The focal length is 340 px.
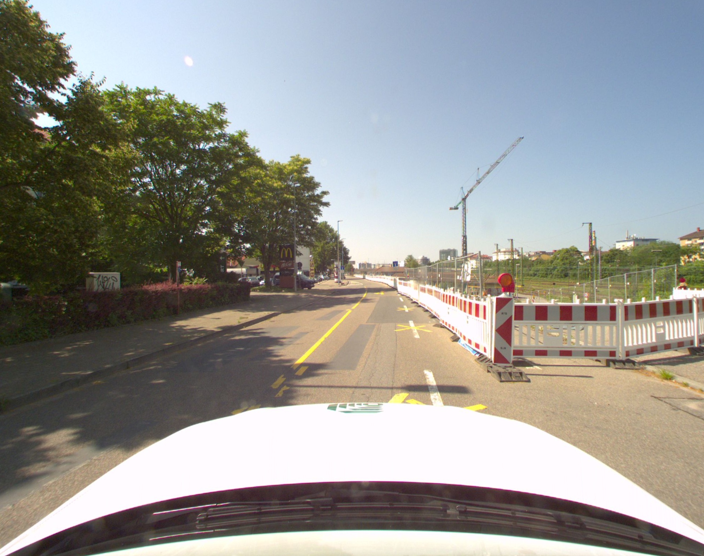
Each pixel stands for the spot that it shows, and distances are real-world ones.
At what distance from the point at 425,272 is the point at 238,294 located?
33.3 feet

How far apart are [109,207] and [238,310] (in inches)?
276

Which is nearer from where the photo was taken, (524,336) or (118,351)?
(118,351)

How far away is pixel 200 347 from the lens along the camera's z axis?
25.9 ft

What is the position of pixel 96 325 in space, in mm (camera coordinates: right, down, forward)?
(-6956, 1278, 9323)

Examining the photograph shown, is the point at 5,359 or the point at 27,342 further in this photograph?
the point at 27,342

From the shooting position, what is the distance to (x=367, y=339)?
319 inches

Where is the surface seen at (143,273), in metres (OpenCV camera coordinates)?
(-11.55, -0.28, 18.94)

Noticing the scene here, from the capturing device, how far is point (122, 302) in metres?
10.2

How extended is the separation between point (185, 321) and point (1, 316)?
5.00 meters

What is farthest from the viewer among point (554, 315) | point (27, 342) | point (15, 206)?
point (15, 206)

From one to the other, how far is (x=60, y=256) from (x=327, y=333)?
6844 millimetres

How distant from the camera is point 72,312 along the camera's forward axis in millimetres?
8596

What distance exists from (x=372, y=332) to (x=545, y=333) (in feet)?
14.5

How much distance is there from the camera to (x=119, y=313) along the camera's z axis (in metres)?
10.1

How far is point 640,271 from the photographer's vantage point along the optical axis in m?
17.4

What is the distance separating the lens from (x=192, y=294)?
1394 centimetres

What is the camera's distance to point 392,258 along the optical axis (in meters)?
39.5

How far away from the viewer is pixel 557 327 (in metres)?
9.54

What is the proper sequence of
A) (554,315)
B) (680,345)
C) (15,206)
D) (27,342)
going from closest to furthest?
(554,315)
(680,345)
(27,342)
(15,206)

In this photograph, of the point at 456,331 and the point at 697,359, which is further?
the point at 456,331

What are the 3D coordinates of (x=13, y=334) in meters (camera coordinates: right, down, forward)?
(-7.15, 1.16, 7.22)

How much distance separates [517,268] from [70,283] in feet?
143
